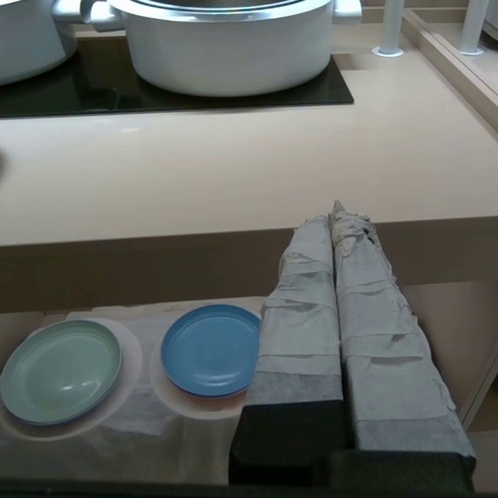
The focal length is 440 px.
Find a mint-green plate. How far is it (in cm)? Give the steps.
Pixel: (60, 374)
Edges: (3, 372), (119, 372)
Span in the image = 119 − 3 = 116 px
True span ≈ 20.1 cm
Depth = focal length × true span ÷ span in the image = 440 × 20.1 ÷ 116 = 76.2 cm
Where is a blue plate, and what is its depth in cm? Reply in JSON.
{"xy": [211, 339], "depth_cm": 83.3}
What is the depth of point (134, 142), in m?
0.551
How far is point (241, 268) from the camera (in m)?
0.454
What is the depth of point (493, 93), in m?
0.608
